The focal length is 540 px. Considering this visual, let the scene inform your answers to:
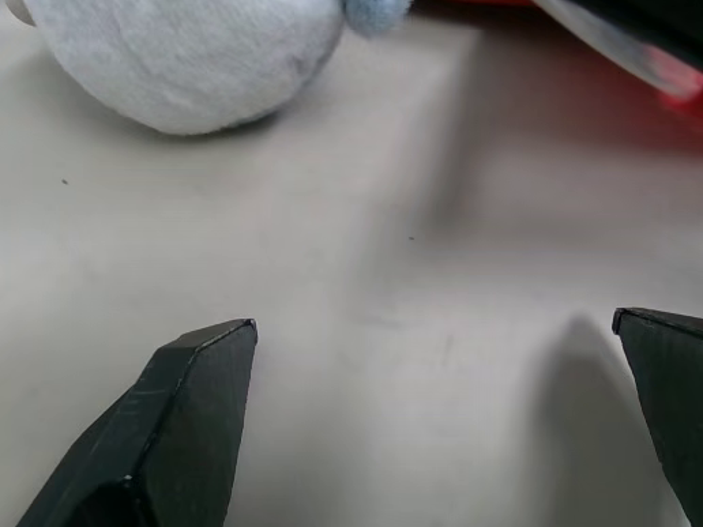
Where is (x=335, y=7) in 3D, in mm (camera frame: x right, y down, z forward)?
(-3, -57, 121)

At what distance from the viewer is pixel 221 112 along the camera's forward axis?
0.134 metres

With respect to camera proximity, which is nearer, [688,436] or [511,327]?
[688,436]

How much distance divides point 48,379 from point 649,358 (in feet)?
0.371

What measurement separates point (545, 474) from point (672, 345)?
0.032 metres

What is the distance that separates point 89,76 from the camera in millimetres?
130

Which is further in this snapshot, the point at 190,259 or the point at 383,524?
the point at 190,259

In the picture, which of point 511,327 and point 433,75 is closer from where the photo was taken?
point 511,327

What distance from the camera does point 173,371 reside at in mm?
74

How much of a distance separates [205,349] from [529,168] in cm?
10.0

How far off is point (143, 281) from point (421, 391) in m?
0.067

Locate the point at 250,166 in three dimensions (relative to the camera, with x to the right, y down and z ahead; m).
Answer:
(-0.027, -0.025, 0.144)

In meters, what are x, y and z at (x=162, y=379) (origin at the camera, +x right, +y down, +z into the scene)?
(-0.025, 0.015, 0.073)

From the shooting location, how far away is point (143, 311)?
0.119m

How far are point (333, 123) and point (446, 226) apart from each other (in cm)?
4.8

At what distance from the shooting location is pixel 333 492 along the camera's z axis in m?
0.094

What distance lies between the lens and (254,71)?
0.408 feet

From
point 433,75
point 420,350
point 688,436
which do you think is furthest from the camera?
point 433,75

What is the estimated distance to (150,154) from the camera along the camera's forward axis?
0.481 ft

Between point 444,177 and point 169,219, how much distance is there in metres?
0.070

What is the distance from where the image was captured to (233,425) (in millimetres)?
86

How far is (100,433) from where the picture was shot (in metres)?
0.065

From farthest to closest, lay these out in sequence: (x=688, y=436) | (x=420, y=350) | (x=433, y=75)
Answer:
1. (x=433, y=75)
2. (x=420, y=350)
3. (x=688, y=436)
